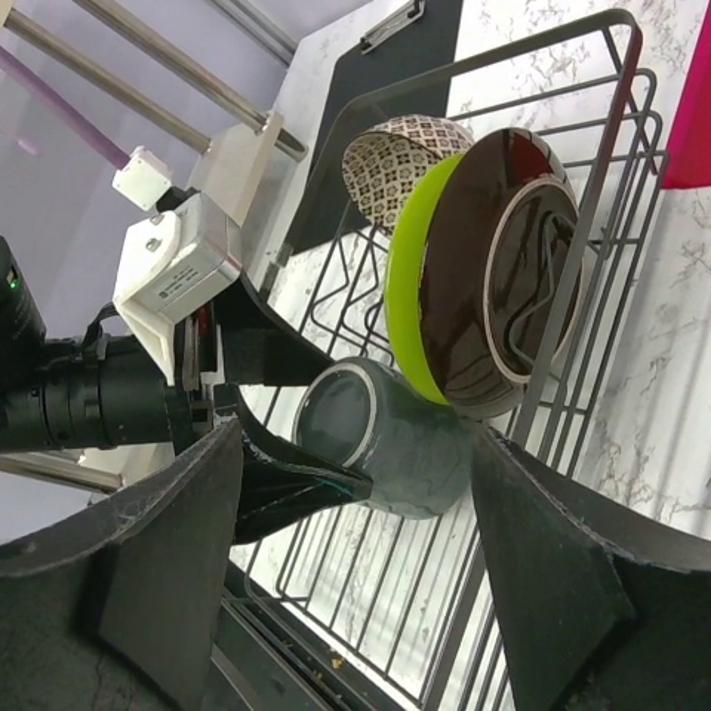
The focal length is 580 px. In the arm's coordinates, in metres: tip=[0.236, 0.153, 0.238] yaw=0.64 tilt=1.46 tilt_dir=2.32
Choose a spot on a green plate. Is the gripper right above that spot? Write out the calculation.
Green plate: pixel (406, 251)
Spot straight below the gripper: (672, 565)
Error right in the picture ≈ -0.043 m
Error up in the picture ≈ 0.140 m
Picture right, in the arm's axes = (cos(yaw), sin(yaw)) = (cos(0.64), sin(0.64)) = (0.802, 0.597)
Picture up, in the arm's axes = (-sin(yaw), cos(yaw)) = (-0.597, 0.802)
Move = error right × picture right + error up × picture up = -0.043 × (0.802, 0.597) + 0.140 × (-0.597, 0.802) = (-0.118, 0.087) m
Target = tip + move = (0.236, 0.153) + (-0.118, 0.087) = (0.118, 0.240) m
Length of the move = √((-0.118)² + 0.087²) = 0.147 m
Lined up (within 0.02 m)? 0.147 ≥ 0.02, so no
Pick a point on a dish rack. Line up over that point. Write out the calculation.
Dish rack: pixel (390, 588)
Spot straight below the gripper: (672, 565)
Error right in the picture ≈ -0.191 m
Error up in the picture ≈ 0.013 m, after correcting for the viewing angle (in raw pixels, the point is below the landing spot)
Picture right, in the arm's axes = (cos(yaw), sin(yaw)) = (cos(0.64), sin(0.64)) = (0.802, 0.597)
Picture up, in the arm's axes = (-sin(yaw), cos(yaw)) = (-0.597, 0.802)
Move = error right × picture right + error up × picture up = -0.191 × (0.802, 0.597) + 0.013 × (-0.597, 0.802) = (-0.161, -0.104) m
Target = tip + move = (0.236, 0.153) + (-0.161, -0.104) = (0.075, 0.049) m
Length of the move = √((-0.161)² + (-0.104)²) = 0.192 m
Lined up before moving (within 0.02 m)? 0.192 ≥ 0.02, so no
